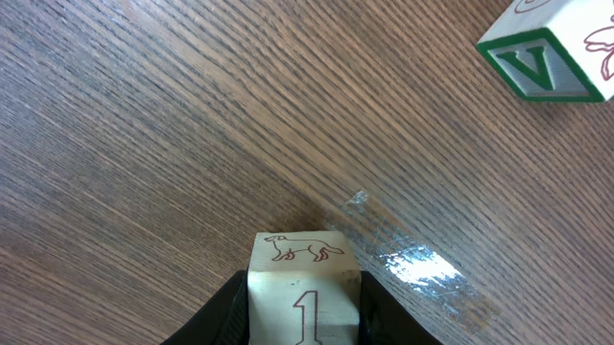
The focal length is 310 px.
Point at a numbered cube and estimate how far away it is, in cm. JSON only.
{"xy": [303, 273], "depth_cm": 8.3}
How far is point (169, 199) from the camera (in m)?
0.109
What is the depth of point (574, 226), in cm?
13.0
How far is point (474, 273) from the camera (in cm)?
13.0
